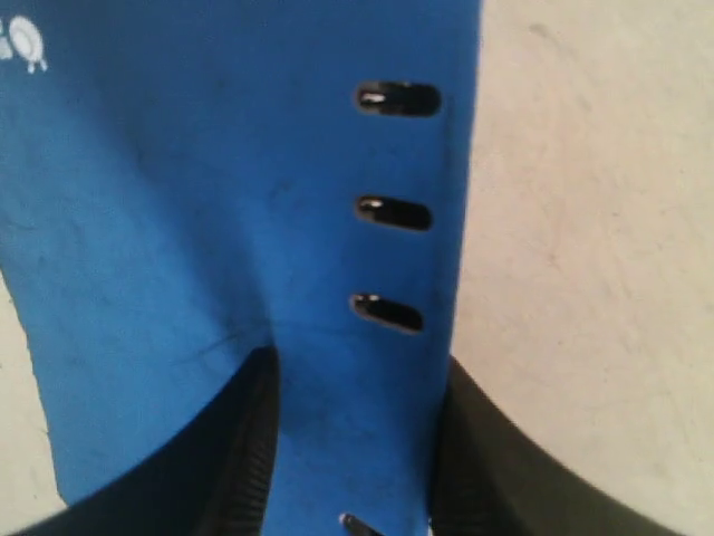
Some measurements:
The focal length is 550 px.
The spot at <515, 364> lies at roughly 14.9 centimeters from the camera.
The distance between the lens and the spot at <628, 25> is 13.9 centimeters.
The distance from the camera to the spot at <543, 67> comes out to 14.8 centimeters.
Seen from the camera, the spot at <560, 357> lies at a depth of 14.4 centimeters.
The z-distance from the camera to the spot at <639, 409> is 13.5 centimeters.
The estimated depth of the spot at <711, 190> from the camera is 12.9 centimeters.
